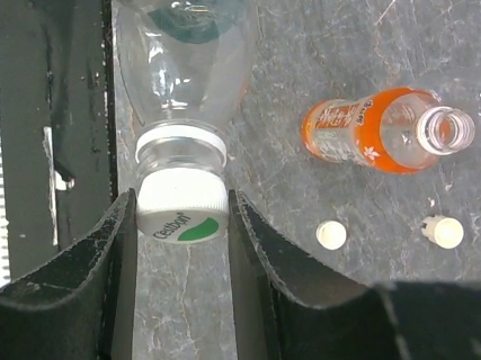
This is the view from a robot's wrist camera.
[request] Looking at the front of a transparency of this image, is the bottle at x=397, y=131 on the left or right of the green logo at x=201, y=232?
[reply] right
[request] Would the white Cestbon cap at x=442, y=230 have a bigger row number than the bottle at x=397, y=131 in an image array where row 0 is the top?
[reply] yes
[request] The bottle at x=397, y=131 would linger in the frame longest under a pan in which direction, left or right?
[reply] right
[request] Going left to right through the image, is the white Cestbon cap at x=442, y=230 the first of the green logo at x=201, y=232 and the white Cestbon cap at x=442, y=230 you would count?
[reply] no
